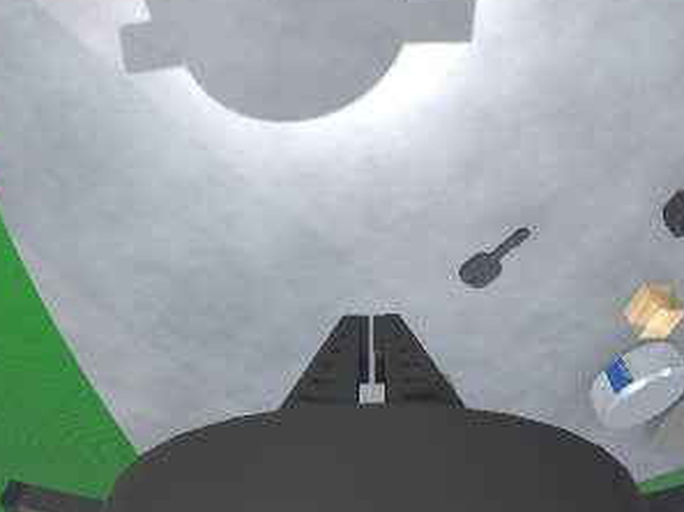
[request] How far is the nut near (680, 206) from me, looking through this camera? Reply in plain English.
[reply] 25.4 centimeters from the camera.
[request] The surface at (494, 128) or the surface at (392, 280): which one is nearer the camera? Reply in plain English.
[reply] The surface at (494, 128) is closer.
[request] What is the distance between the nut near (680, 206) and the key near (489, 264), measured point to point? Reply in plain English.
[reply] They're about 12.2 centimeters apart.
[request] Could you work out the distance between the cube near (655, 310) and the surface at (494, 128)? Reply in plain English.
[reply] Just about 18.1 centimeters.
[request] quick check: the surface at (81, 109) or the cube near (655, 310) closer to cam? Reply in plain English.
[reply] The surface at (81, 109) is closer.
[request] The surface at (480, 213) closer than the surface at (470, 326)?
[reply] yes
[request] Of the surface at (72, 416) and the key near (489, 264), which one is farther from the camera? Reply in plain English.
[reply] The surface at (72, 416) is the farther one.
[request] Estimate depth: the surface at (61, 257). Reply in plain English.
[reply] The camera is 25.5 centimeters from the surface at (61, 257).
